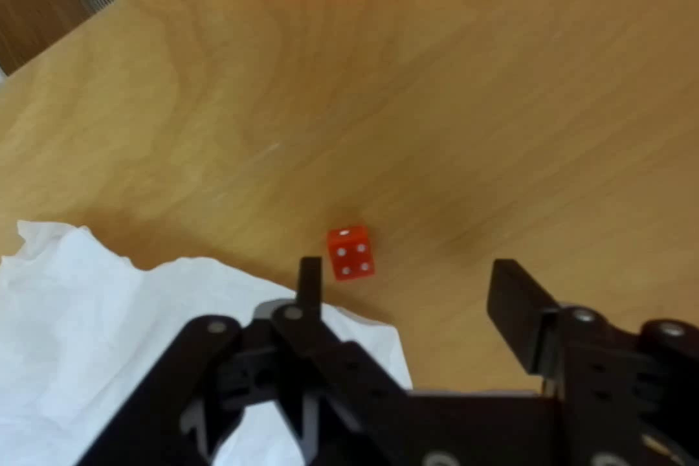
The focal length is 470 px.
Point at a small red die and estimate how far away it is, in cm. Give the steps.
Position in the image: (349, 241)
Edge pixels: (345, 228), (355, 277)
Apparent size = √((355 - 345)² + (277 - 228)²) = 50 px
Real size ≈ 1.8 cm
Depth = focal length · real size / apparent size = 470 · 1.8 / 50 = 16.9 cm
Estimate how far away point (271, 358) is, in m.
0.12
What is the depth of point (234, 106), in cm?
16.7
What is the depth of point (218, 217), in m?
0.18
